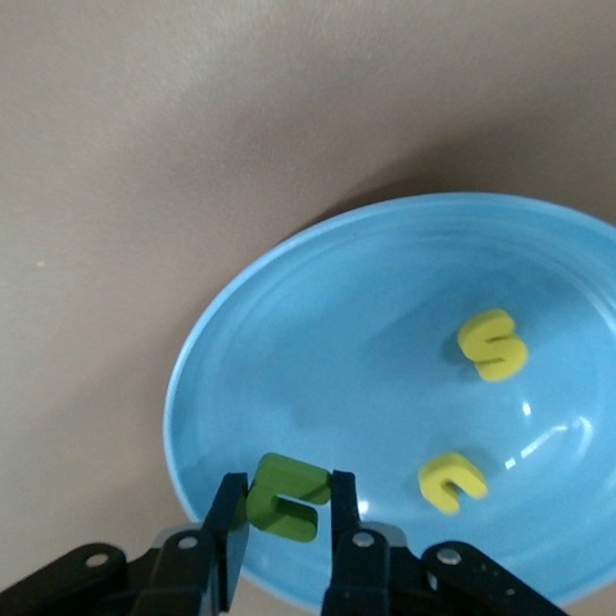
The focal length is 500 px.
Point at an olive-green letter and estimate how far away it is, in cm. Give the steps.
Position in the image: (286, 497)
Opposite edges: (276, 534), (300, 461)
Apparent size = √((300 − 276)² + (534 − 461)²) = 77 px
True size ≈ 2.3 cm
Depth = focal length × true size ÷ apparent size = 500 × 2.3 ÷ 77 = 14.9 cm
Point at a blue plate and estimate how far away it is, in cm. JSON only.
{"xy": [327, 334], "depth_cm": 17.9}
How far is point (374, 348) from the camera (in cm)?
18.1
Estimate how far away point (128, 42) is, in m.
0.147
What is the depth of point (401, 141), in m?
0.156
